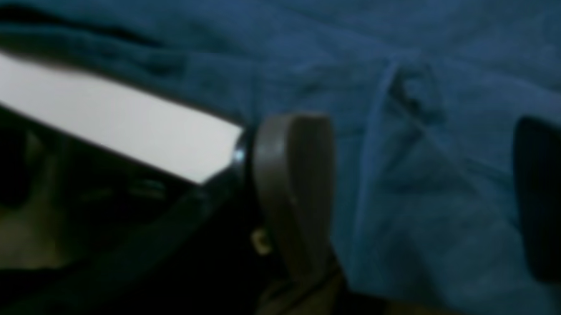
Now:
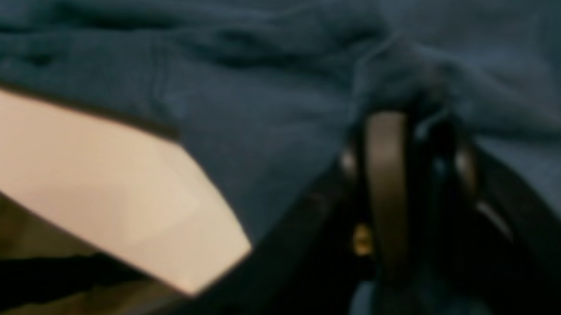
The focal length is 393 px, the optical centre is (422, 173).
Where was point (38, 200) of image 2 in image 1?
[158, 156]
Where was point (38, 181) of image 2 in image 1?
[159, 141]
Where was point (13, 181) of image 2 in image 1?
[136, 142]
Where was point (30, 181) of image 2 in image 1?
[151, 142]
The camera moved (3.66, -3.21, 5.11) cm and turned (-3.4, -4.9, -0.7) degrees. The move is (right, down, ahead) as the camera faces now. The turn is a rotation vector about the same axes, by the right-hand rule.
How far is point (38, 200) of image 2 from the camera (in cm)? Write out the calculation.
In image 1: (158, 156)
Lens distortion: small
With the camera's turn undone = (158, 156) rotated by (3.4, 4.9, 0.7) degrees = (204, 131)
Parallax in x = 204 - 38 = 166 px
Pixels from centre = 204 - 422 = -218 px
Depth = (focal length * move right - pixels from centre * move ahead) / parallax = (393 * 3.66 - (-218) * 5.11) / 166 = (1438.38 - (-1113.98)) / 166 = 2552.36 / 166 = 15.4 cm
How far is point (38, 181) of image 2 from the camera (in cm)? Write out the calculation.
In image 1: (159, 141)
Lens distortion: small
With the camera's turn undone = (159, 141) rotated by (3.4, 4.9, 0.7) degrees = (204, 117)
Parallax in x = 204 - 38 = 166 px
Pixels from centre = 204 - 422 = -218 px
Depth = (focal length * move right - pixels from centre * move ahead) / parallax = (393 * 3.66 - (-218) * 5.11) / 166 = (1438.38 - (-1113.98)) / 166 = 2552.36 / 166 = 15.4 cm
